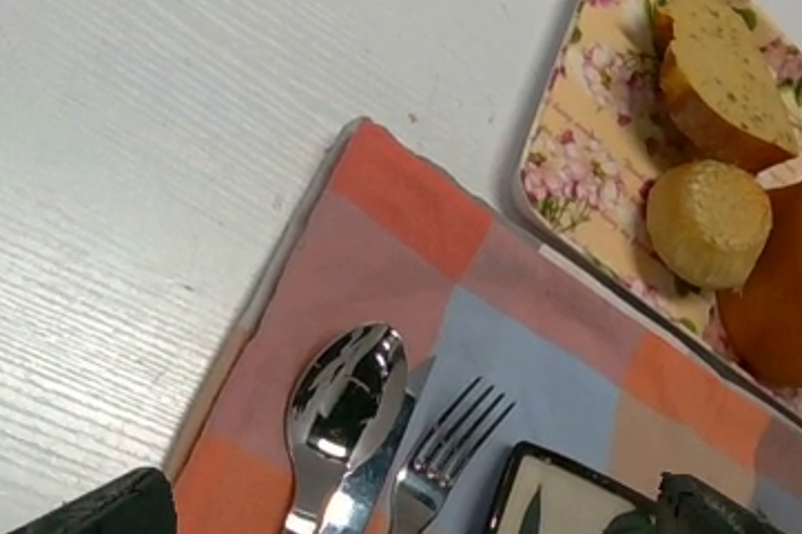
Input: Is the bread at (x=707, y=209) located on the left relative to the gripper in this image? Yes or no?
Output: no
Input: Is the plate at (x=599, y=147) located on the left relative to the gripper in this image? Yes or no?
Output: no
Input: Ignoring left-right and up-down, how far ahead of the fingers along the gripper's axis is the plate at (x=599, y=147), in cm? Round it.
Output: 29 centimeters
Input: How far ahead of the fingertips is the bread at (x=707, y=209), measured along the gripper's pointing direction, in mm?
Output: 255 millimeters
